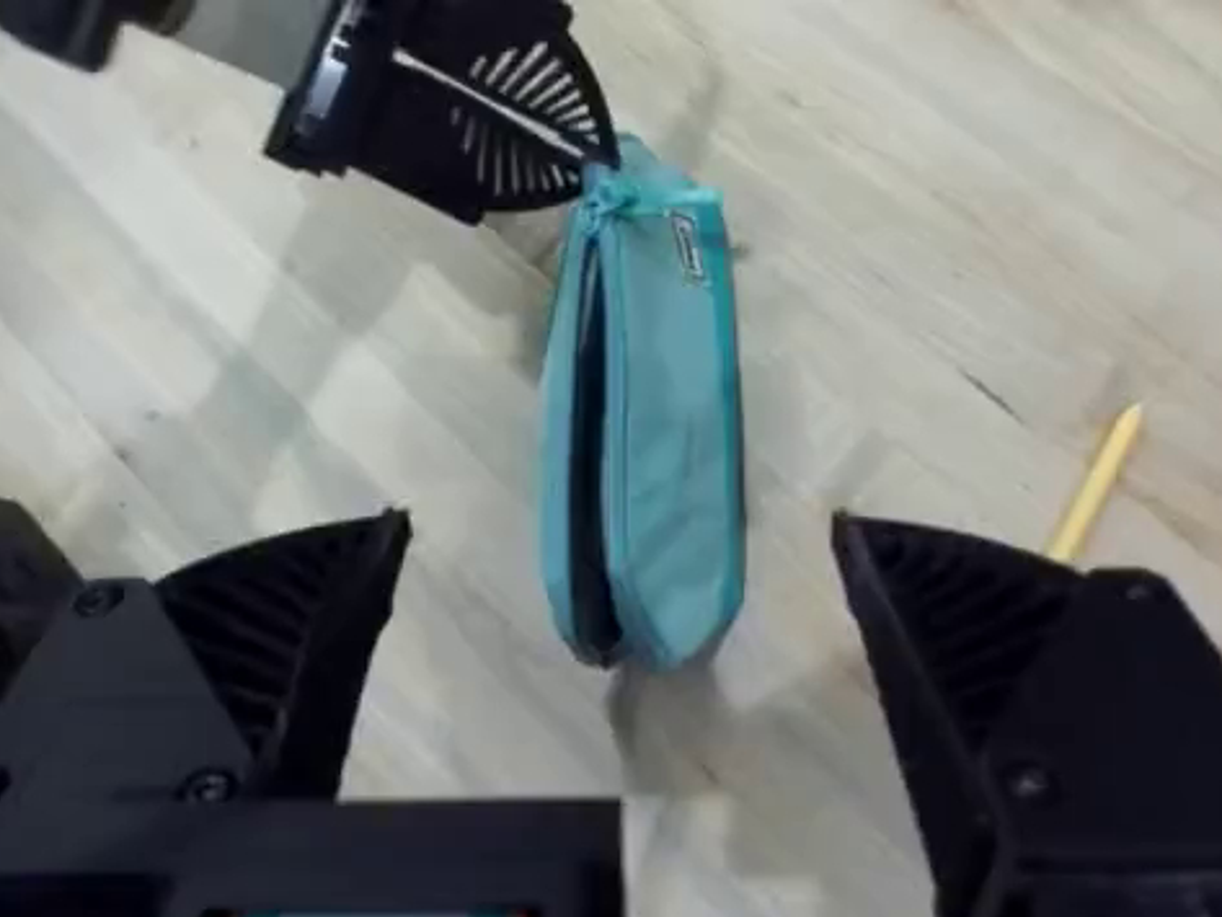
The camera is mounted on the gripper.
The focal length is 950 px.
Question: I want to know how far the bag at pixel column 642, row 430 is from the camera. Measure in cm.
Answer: 37.4 cm

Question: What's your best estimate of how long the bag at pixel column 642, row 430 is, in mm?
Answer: 225 mm

